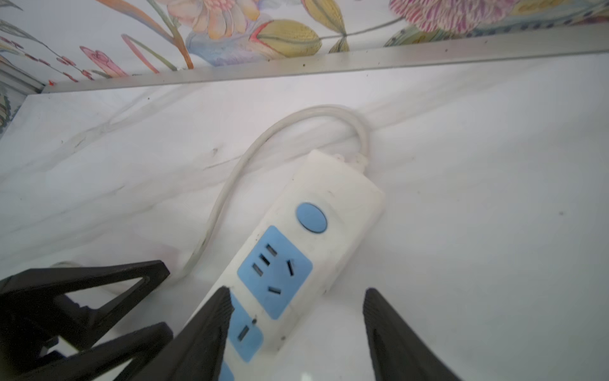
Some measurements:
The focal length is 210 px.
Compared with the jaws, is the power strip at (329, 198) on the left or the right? right
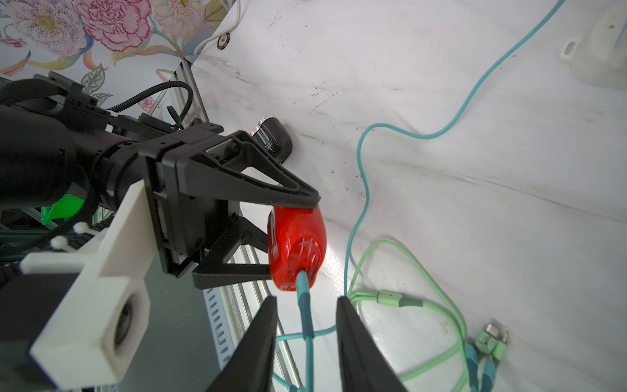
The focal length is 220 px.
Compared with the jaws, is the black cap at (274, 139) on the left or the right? left
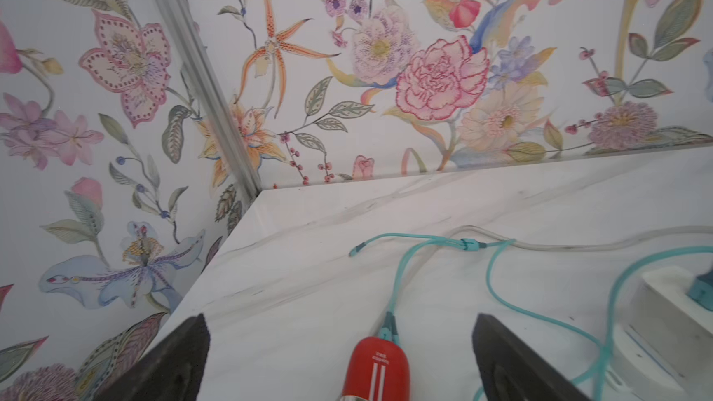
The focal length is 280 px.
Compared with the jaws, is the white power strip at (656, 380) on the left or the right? right
